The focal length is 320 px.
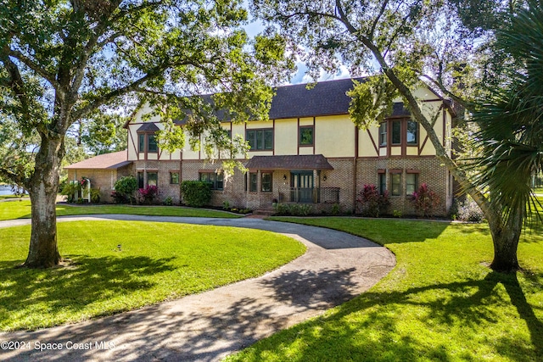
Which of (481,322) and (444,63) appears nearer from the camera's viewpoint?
(481,322)

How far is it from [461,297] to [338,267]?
3.07 meters

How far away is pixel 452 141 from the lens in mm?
17625

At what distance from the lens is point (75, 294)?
6426 millimetres

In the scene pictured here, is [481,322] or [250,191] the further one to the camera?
[250,191]

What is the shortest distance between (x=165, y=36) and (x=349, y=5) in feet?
19.9

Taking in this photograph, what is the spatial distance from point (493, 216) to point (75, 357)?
9.39 metres

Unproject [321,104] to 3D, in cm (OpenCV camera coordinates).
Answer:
(333, -504, 2123)

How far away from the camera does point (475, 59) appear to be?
34.5ft

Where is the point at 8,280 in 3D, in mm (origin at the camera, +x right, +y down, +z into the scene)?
(-5907, 2233, 7234)

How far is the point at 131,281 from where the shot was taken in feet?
23.8

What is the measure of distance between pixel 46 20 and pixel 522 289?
11.0 meters

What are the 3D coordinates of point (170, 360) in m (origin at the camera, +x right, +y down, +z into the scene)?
(-1.27, 2.26, 4.04)

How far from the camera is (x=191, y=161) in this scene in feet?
80.9

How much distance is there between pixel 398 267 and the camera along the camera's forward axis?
8508 millimetres

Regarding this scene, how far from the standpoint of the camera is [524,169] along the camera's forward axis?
510 cm

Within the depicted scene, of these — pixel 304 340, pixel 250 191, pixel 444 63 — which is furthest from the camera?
pixel 250 191

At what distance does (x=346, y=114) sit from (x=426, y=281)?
14.1 m

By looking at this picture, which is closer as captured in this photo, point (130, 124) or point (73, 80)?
point (73, 80)

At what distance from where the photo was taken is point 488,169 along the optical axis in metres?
5.25

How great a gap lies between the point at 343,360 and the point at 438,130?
56.8 feet

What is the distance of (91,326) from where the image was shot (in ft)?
16.5

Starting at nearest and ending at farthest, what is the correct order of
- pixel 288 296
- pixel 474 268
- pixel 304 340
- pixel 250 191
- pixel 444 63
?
pixel 304 340 → pixel 288 296 → pixel 474 268 → pixel 444 63 → pixel 250 191
